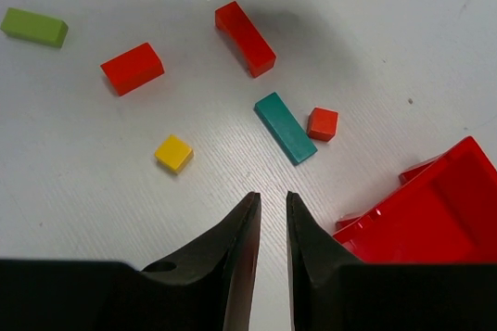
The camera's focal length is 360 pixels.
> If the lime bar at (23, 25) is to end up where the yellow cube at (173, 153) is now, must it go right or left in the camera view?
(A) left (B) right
B
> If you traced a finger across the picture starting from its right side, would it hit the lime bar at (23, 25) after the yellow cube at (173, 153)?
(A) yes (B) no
A
